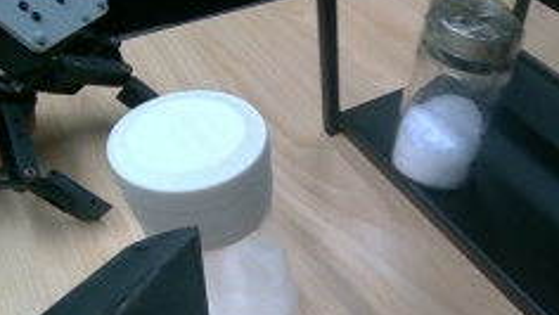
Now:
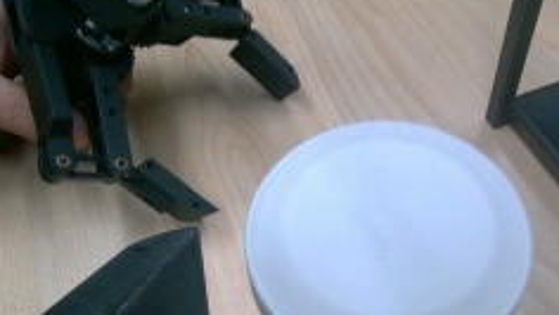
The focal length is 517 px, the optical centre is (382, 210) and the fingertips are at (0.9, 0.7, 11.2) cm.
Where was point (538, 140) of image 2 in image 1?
[361, 140]
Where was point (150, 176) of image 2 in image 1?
[54, 181]
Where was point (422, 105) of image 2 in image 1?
[275, 125]
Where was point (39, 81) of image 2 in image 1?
out of view
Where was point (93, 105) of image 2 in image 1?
[5, 132]
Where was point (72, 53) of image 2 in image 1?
out of view
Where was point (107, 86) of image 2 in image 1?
[16, 117]
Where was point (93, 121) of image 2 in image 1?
[5, 145]
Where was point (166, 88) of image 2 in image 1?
[65, 129]
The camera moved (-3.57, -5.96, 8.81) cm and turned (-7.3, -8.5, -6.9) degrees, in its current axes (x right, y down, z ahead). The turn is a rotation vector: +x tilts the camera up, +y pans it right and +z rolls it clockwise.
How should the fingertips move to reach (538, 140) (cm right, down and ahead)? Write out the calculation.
Same point in image 1: (361, 140)
Lens distortion: small
With the camera's turn undone = (361, 140) rotated by (7.3, 8.5, 6.9) degrees = (451, 73)
Shift in x = 451 - 538 = -87 px
Pixels from centre = 451 - 382 = 69 px
Depth = (focal length * move right - pixels from centre * move ahead) / shift = (517 * (-3.57) - 69 * 8.81) / (-87) = (-1845.69 - 607.89) / (-87) = -2453.58 / (-87) = 28.2 cm
Right of the camera = (x - centre x) * depth / focal length = (538 - 382) * 28.2 / 517 = 8.5 cm
Down from the camera = (y - centre y) * depth / focal length = (140 - 210) * 28.2 / 517 = -3.8 cm
Offset = (right, down, depth) - fingertips = (8.5, -3.8, 28.2) - (0.9, 0.7, 11.2) = (7.6, -4.5, 17.0) cm
Is that point where the fingertips would close? no
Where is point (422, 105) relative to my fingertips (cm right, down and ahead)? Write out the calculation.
Same point in image 1: (275, 125)
Lens distortion: small
With the camera's turn undone = (275, 125) rotated by (7.3, 8.5, 6.9) degrees = (366, 50)
Shift in x = 366 - 422 = -56 px
Pixels from centre = 366 - 382 = -16 px
Depth = (focal length * move right - pixels from centre * move ahead) / shift = (517 * (-3.57) - (-16) * 8.81) / (-56) = (-1845.69 - (-140.96)) / (-56) = -1704.73 / (-56) = 30.4 cm
Right of the camera = (x - centre x) * depth / focal length = (422 - 382) * 30.4 / 517 = 2.4 cm
Down from the camera = (y - centre y) * depth / focal length = (105 - 210) * 30.4 / 517 = -6.2 cm
Offset = (right, down, depth) - fingertips = (2.4, -6.2, 30.4) - (0.9, 0.7, 11.2) = (1.5, -6.9, 19.2) cm
Is that point where the fingertips would close? no
